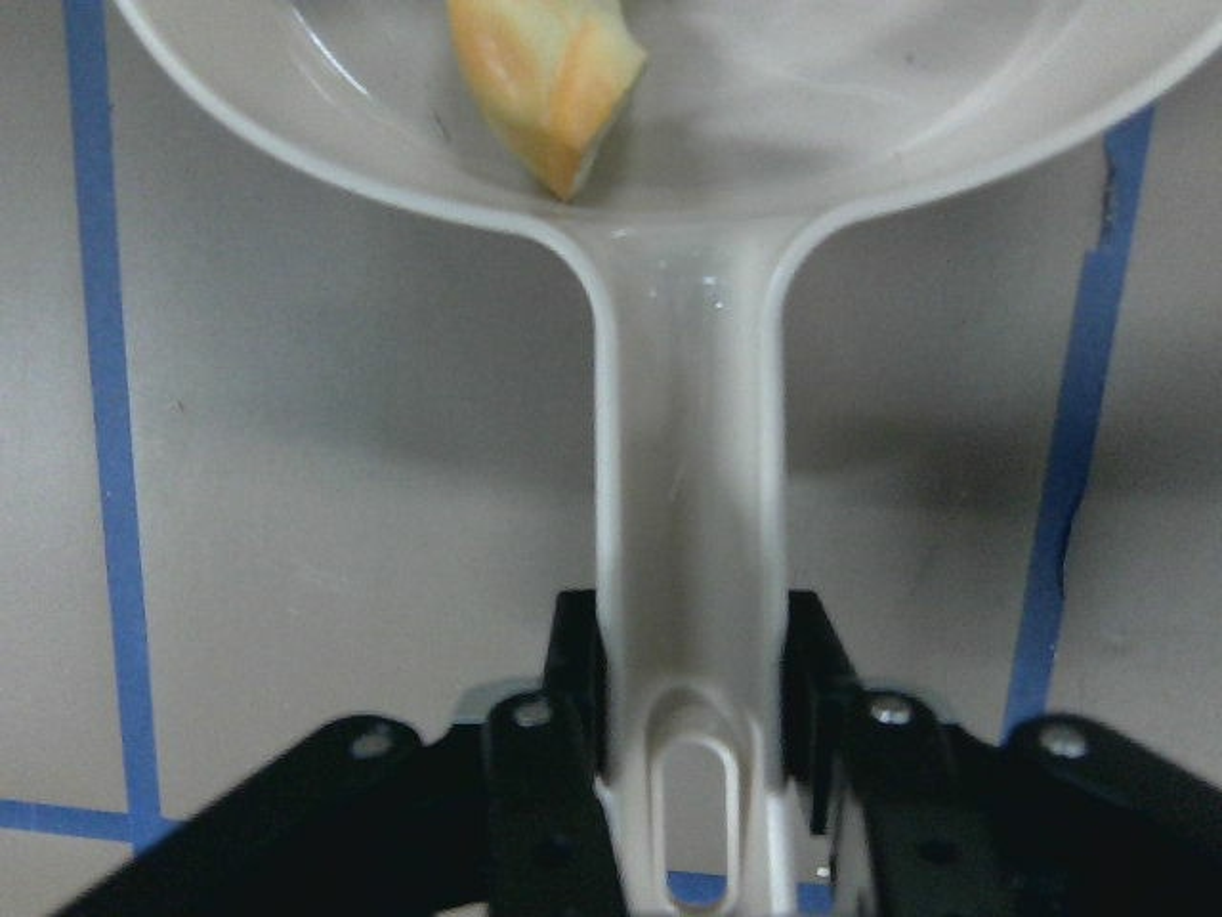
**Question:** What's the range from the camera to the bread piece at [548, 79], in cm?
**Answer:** 16.9 cm

